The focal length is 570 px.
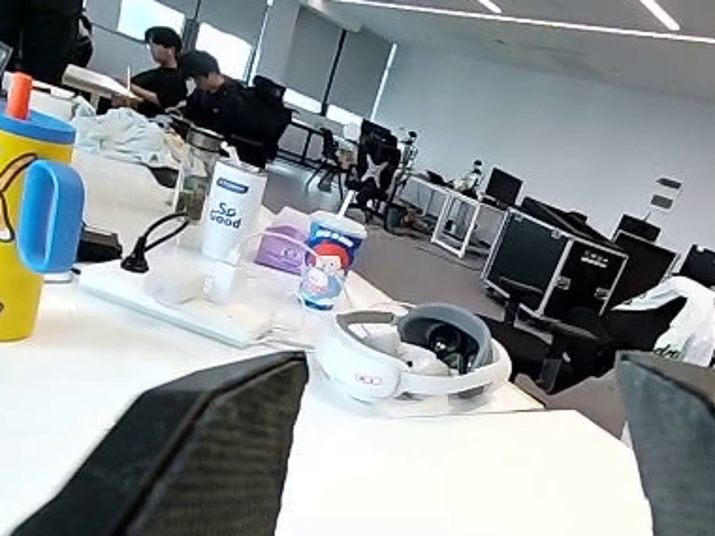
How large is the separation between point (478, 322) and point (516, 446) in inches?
7.44

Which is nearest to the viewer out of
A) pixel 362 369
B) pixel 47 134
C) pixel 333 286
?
pixel 47 134

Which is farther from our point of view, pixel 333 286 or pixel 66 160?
pixel 333 286

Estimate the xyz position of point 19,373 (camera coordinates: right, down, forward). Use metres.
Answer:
(-0.294, 0.096, 0.557)

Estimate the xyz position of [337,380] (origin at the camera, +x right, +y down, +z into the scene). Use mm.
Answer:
(-24, 137, 691)

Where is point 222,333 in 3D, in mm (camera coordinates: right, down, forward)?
(-163, 84, 738)

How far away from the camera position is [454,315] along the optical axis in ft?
2.727

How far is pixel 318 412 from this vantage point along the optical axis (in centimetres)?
63.0

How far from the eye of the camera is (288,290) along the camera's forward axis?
1.020 meters

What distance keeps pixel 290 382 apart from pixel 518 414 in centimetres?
74.4

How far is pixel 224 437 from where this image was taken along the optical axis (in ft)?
0.242

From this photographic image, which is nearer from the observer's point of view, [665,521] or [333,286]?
[665,521]

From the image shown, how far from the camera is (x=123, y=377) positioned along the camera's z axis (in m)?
0.597

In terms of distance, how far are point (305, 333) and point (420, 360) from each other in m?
0.185

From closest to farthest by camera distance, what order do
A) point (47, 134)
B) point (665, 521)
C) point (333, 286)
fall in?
point (665, 521), point (47, 134), point (333, 286)

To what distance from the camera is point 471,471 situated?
59.3 centimetres

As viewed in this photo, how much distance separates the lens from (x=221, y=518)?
0.234 feet

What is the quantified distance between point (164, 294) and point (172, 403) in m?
0.698

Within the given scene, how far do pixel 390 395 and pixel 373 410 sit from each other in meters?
0.028

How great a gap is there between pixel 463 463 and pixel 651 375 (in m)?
0.568

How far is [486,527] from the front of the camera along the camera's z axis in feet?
1.646

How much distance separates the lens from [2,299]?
0.589m
